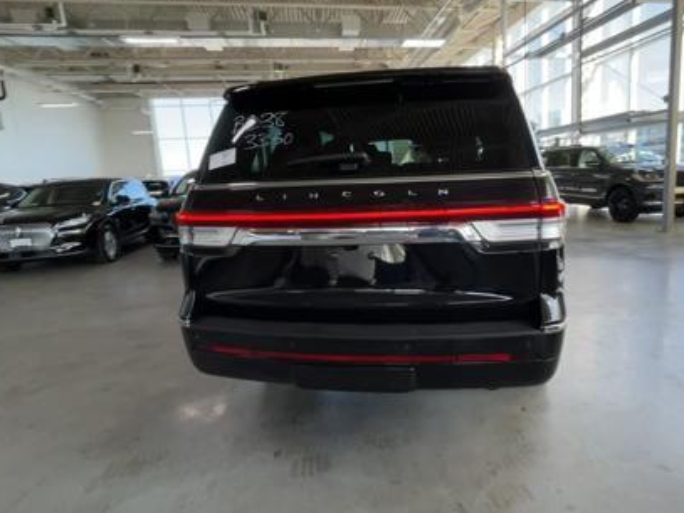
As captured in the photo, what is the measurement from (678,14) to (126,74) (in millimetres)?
16934

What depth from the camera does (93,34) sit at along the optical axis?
11257 mm

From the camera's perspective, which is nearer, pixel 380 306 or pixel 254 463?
pixel 380 306

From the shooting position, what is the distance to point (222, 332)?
5.95 feet

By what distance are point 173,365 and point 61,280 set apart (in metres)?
3.93

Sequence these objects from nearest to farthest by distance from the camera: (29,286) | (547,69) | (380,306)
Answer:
(380,306), (29,286), (547,69)

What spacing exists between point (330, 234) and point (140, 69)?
60.2 ft

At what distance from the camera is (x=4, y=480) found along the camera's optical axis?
215 cm

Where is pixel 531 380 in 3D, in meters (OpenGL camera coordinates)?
(0.67, -0.44, -1.59)

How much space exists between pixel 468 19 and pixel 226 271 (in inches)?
456

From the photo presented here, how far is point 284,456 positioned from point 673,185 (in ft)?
24.8

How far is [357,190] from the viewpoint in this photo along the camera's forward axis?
161cm

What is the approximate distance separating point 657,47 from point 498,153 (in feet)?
40.9

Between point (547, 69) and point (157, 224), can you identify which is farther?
point (547, 69)

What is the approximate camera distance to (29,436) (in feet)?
8.23

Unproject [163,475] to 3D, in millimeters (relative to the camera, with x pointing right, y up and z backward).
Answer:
(-698, -878, -2046)

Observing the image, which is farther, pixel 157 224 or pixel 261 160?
pixel 157 224

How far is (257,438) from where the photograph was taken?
2.23 m

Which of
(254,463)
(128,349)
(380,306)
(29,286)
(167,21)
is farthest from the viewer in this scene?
(167,21)

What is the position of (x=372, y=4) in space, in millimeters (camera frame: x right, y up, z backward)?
(768, 5971, -11173)

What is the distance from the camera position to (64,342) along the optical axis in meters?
3.90

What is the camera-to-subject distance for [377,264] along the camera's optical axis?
1.65 m

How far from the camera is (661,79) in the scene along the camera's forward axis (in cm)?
1054
